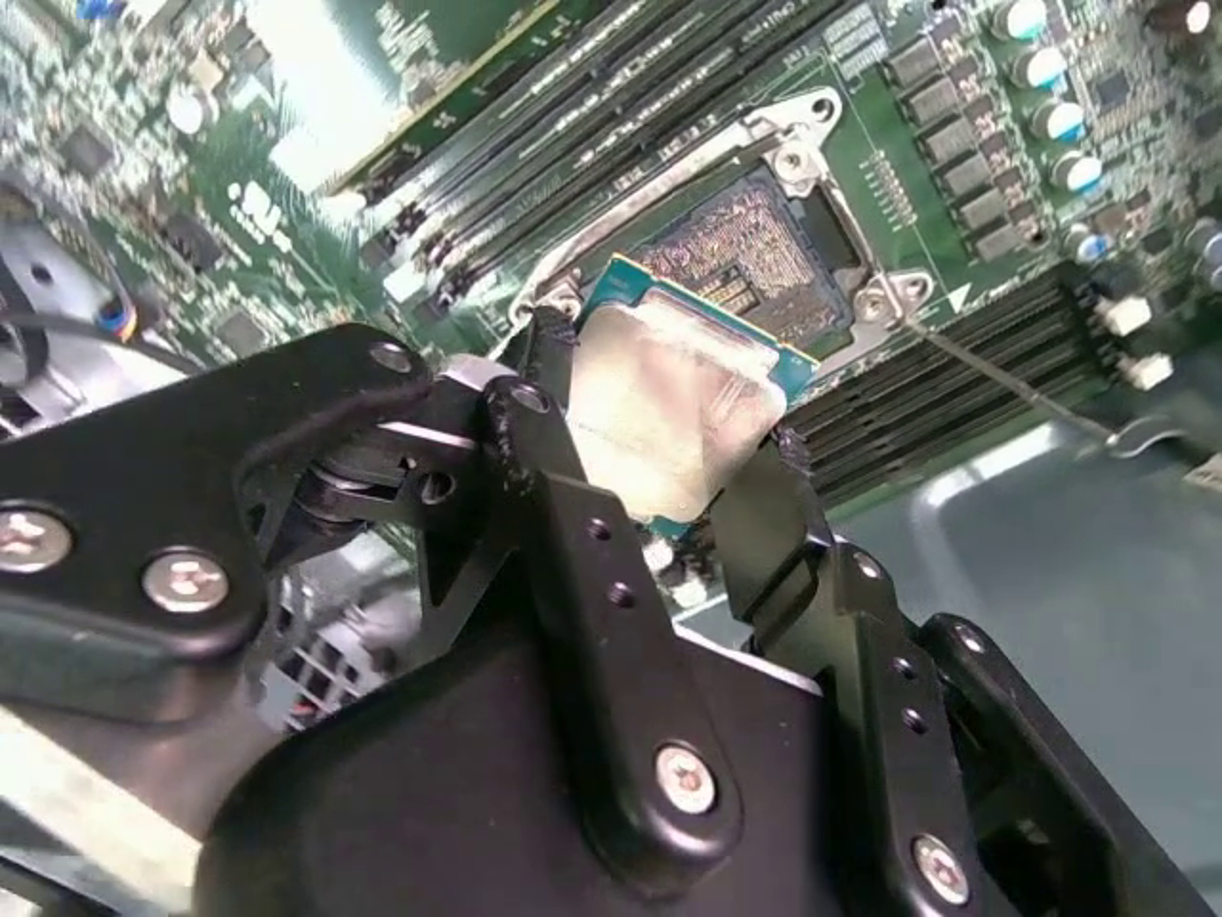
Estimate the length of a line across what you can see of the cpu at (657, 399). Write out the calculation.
Real size ≈ 3.9 cm
Endpoints: (573, 350), (751, 454)
Apparent size = sqrt((751 - 573)^2 + (454 - 350)^2) = 206 px
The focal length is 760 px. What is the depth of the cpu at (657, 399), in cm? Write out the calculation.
Depth = focal length * real size / apparent size = 760 * 3.9 / 206 = 14.4 cm
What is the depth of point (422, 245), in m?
0.200
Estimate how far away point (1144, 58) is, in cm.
17.5
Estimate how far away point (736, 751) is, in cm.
7.7
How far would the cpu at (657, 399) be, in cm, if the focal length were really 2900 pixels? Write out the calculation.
Depth = focal length * real size / apparent size = 2900 * 3.9 / 206 = 54.9 cm
